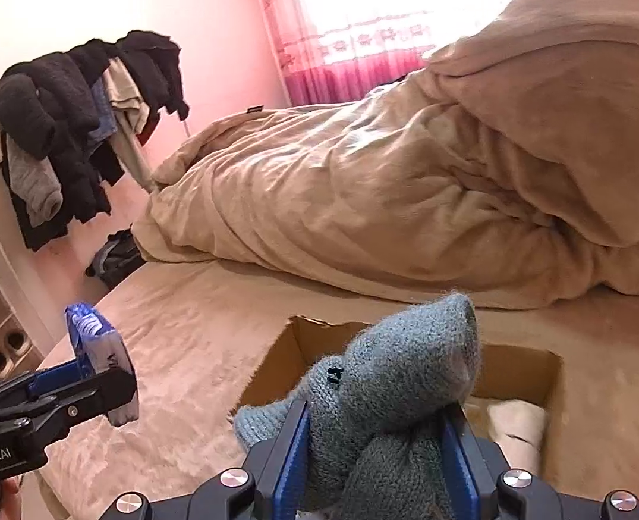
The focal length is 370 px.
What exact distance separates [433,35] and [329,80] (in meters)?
0.899

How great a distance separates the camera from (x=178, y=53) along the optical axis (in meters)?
1.685

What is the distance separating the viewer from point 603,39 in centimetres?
17.8

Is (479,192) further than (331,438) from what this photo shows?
Yes

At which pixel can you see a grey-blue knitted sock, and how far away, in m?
[392, 417], 0.100 m

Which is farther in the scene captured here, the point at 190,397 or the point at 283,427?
the point at 190,397

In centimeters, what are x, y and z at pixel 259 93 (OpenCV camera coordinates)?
(-51.7, -134.9, 273.7)

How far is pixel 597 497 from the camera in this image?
0.173 m

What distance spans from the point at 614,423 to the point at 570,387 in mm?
60

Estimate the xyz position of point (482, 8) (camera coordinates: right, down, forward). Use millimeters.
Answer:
(1005, -1791, 1909)

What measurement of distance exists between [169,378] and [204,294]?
0.665 feet

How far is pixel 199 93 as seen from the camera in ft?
7.364

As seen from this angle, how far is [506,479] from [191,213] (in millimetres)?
724

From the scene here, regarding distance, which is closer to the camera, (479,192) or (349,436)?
(349,436)

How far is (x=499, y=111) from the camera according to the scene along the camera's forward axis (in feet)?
1.003

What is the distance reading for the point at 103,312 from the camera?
0.707 m

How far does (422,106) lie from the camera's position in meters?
0.564

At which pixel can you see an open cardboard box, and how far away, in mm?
(516, 370), 261 mm

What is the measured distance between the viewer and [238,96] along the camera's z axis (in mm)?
2558
